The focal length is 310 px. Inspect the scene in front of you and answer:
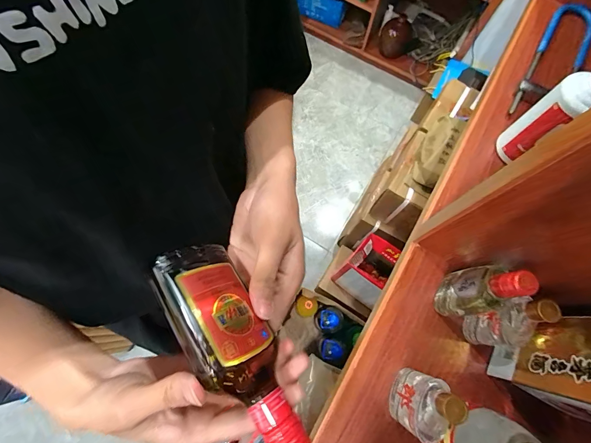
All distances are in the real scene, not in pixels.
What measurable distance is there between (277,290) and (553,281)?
13.70 inches

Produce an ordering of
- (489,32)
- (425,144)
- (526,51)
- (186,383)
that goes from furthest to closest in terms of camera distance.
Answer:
1. (489,32)
2. (425,144)
3. (526,51)
4. (186,383)

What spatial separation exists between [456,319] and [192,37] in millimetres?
482

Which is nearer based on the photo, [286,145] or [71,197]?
[71,197]

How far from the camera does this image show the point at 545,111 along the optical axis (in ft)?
1.501

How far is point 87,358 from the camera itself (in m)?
0.271

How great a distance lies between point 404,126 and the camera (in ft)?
5.915

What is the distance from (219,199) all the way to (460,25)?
2148mm

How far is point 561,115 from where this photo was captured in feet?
1.426

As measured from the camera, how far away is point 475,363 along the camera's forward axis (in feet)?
1.471

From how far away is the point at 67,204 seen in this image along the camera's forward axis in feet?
0.653

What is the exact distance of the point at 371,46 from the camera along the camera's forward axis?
1858 millimetres

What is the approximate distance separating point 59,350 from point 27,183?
6.99 inches

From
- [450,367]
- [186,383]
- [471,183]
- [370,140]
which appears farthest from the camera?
[370,140]

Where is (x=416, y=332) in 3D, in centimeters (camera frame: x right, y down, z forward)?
(17.6, 16.2, 45.7)

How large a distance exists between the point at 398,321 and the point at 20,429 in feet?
5.381

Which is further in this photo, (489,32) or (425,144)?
(489,32)

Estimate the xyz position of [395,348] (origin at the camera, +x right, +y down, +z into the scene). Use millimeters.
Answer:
(143, 182, 448)

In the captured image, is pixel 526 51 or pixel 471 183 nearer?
pixel 471 183

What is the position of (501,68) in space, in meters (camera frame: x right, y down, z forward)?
(0.400, -0.297, 0.609)

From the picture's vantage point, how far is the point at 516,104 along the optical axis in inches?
23.13

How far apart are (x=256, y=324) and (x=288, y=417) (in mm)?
63

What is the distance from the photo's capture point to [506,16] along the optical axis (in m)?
1.290
